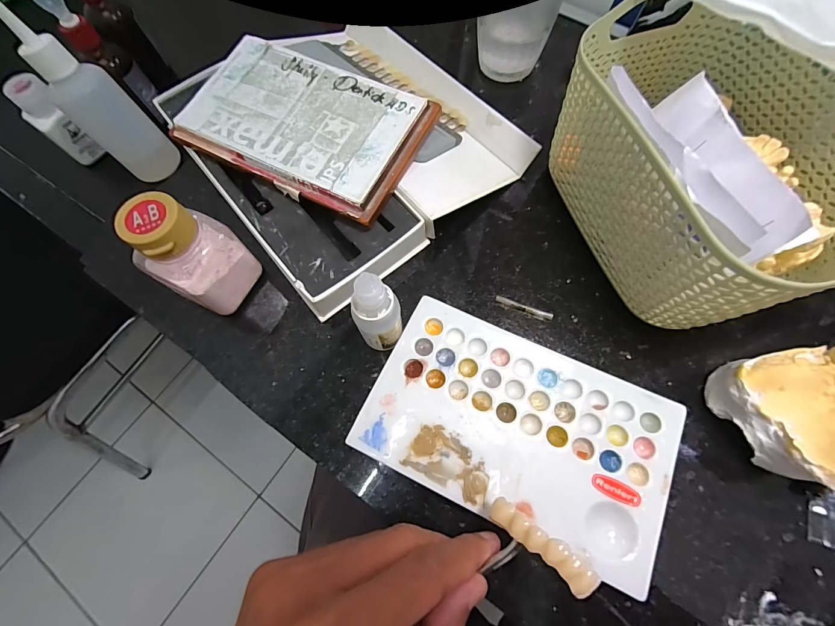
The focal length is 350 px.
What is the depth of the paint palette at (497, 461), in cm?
19.1
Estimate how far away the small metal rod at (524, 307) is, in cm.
21.9
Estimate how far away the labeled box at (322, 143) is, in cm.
23.3
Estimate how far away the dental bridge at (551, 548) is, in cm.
14.3
